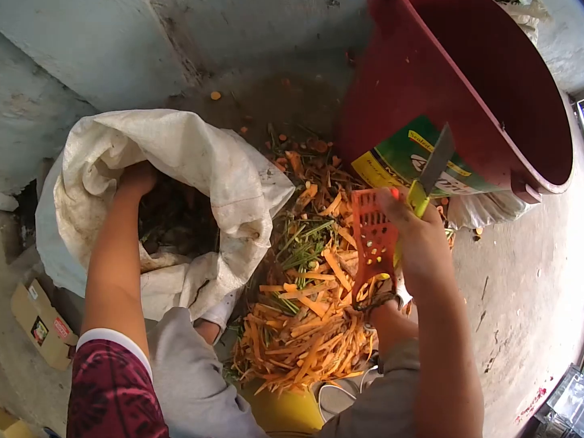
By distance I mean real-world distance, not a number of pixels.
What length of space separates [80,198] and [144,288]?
188 millimetres

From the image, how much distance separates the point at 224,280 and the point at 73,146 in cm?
36.1

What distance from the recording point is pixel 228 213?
0.368 meters

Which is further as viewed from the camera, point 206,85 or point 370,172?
point 206,85

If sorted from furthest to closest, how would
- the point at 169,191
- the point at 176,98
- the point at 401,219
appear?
1. the point at 176,98
2. the point at 169,191
3. the point at 401,219

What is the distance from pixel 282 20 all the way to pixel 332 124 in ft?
1.131

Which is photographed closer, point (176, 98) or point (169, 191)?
point (169, 191)

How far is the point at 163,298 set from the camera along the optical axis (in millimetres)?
423

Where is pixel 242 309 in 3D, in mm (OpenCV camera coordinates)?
(-127, 237, 612)

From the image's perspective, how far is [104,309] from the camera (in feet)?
0.630

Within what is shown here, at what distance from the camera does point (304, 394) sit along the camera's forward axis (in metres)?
0.511

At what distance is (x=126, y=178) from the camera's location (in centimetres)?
39.3

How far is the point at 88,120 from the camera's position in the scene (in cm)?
21.4

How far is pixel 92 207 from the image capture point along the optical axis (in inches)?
13.03

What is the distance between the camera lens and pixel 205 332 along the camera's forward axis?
21.52 inches

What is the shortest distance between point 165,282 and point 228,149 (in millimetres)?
267

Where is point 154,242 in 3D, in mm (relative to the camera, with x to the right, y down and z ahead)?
(-330, 53, 530)

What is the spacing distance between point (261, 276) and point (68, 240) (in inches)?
18.58

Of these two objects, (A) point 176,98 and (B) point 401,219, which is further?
(A) point 176,98

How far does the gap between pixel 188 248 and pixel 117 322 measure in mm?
426

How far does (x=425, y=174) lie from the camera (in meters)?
0.376

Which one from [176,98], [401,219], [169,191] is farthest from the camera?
[176,98]

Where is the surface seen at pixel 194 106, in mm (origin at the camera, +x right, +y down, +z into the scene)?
(-289, -347, 660)
